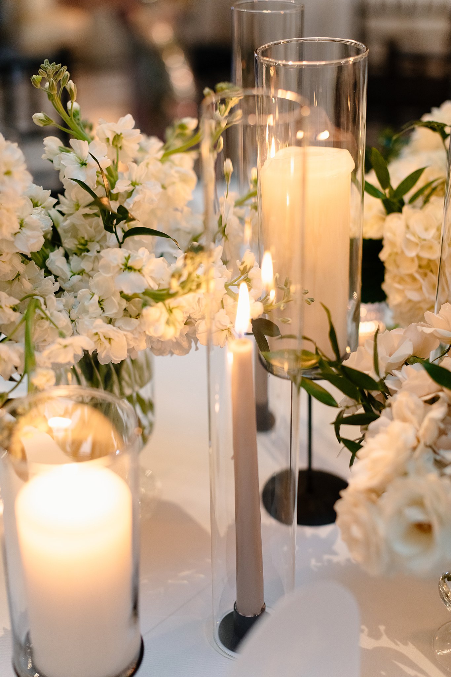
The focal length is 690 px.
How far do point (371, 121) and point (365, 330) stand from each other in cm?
261

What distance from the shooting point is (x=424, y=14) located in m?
3.55

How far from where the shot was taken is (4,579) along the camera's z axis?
2.22 feet

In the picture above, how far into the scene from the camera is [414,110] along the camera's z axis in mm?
3303

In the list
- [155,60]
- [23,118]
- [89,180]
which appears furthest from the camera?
[155,60]

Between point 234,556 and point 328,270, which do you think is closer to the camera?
point 234,556

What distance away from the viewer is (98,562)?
508 mm

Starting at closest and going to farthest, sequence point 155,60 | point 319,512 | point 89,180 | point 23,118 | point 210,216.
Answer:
point 210,216, point 89,180, point 319,512, point 23,118, point 155,60

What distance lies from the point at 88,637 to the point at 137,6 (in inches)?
150

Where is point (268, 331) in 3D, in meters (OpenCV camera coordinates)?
(0.03, -0.01, 0.56)

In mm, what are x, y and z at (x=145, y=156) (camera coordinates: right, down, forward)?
(-87, -197, 753)

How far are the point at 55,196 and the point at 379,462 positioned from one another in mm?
2165

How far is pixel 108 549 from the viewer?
20.1 inches

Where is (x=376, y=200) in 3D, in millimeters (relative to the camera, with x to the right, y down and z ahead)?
(196, -179, 903)

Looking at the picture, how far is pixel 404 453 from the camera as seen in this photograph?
456 millimetres

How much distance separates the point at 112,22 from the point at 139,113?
616 millimetres

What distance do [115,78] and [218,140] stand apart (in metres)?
3.92

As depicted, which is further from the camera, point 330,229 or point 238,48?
point 238,48

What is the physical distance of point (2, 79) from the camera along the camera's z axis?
10.4ft

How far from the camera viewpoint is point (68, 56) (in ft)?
10.2

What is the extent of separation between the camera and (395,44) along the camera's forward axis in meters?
3.28

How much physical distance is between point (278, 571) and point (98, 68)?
13.2ft

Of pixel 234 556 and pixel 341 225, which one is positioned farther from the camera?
pixel 341 225
